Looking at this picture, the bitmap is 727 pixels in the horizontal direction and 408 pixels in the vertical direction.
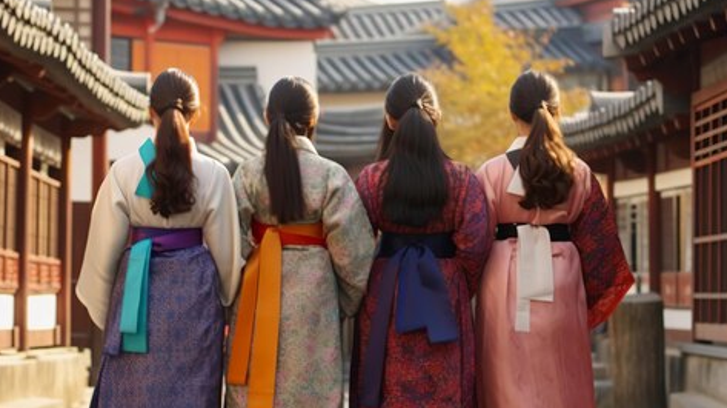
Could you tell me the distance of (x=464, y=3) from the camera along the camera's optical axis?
42.4m

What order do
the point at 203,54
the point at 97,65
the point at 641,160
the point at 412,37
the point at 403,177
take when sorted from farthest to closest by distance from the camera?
1. the point at 412,37
2. the point at 203,54
3. the point at 641,160
4. the point at 97,65
5. the point at 403,177

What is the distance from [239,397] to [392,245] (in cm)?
112

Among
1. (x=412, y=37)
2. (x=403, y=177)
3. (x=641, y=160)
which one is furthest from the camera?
(x=412, y=37)

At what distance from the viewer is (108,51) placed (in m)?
24.6

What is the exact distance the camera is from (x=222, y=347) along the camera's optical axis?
908cm

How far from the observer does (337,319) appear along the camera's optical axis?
914cm

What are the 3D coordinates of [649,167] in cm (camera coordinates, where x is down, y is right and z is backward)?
(-49, 377, -2346)

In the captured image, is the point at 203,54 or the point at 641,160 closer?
the point at 641,160

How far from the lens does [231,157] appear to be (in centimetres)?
3212

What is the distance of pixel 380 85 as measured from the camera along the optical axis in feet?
141

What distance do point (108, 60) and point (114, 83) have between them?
5.27 metres

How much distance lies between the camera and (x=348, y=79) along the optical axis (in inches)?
1704

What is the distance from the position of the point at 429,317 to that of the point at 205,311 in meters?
1.14

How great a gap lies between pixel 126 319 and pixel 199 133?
78.0 feet

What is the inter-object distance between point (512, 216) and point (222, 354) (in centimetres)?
168

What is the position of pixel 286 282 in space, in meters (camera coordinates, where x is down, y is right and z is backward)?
(0.40, -0.39, -9.07)

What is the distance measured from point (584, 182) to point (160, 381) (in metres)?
2.43

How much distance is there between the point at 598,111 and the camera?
915 inches

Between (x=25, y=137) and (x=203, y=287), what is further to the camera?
(x=25, y=137)

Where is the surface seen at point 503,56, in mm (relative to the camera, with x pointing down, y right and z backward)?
(-3159, 2994, -38084)

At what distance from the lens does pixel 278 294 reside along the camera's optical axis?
903 cm

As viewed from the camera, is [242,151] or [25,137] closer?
[25,137]
